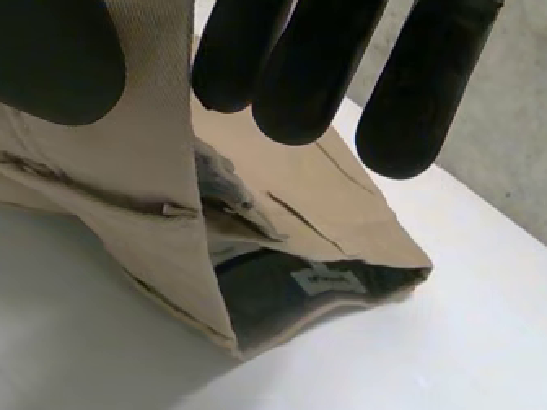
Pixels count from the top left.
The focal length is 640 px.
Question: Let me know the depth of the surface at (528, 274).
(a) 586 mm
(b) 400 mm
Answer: a

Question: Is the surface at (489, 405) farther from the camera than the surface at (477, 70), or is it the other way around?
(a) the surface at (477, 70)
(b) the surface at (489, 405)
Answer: a

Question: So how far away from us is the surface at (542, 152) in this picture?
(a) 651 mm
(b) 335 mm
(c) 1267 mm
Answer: a

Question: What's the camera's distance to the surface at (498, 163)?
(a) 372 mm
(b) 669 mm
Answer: b

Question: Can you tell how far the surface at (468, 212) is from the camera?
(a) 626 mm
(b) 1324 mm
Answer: a

